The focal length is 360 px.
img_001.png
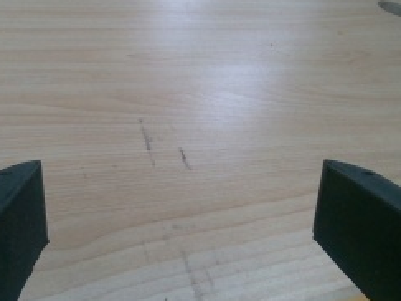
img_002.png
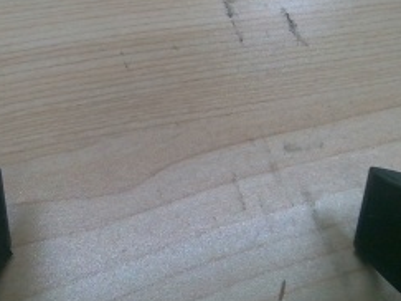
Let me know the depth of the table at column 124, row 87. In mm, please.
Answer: 120 mm.
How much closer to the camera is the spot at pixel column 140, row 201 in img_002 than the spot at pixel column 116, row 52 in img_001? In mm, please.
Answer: 196 mm.
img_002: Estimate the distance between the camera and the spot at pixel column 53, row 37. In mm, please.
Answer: 126 mm.
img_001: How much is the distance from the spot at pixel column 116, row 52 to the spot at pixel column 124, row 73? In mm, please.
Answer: 32 mm.
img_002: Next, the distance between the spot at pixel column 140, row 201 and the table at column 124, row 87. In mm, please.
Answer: 41 mm.
